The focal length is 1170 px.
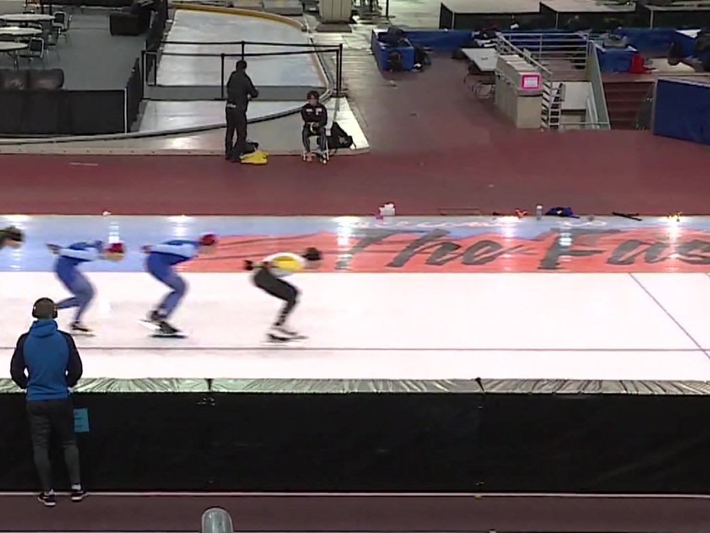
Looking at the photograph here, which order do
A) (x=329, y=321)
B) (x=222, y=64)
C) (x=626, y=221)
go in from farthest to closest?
1. (x=222, y=64)
2. (x=626, y=221)
3. (x=329, y=321)

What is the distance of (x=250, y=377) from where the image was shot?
8865mm

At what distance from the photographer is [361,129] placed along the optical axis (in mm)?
19273

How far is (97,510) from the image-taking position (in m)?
7.25

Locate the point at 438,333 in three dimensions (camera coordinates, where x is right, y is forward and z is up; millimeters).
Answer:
(713, 10080, -570)

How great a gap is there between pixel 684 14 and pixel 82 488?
94.5 feet

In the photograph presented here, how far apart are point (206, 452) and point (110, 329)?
2.75 metres

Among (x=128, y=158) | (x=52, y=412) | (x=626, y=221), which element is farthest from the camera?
(x=128, y=158)

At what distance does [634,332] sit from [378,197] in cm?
558

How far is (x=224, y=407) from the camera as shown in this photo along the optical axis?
287 inches

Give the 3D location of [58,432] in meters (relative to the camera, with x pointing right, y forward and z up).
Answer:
(-1.83, 7.18, -1.03)

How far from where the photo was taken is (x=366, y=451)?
24.5 ft

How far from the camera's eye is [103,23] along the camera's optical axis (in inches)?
1225

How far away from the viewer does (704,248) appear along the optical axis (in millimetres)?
12960

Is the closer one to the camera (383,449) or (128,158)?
(383,449)

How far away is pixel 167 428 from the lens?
7.34 metres

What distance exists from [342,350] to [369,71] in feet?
54.7

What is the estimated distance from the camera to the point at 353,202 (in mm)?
14920

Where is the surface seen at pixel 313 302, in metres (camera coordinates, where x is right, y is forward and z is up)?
(-0.38, 10.78, -0.33)

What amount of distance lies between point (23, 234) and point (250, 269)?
156 inches

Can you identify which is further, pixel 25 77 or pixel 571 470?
pixel 25 77

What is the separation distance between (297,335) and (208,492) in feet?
8.37

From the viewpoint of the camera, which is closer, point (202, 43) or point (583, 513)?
point (583, 513)
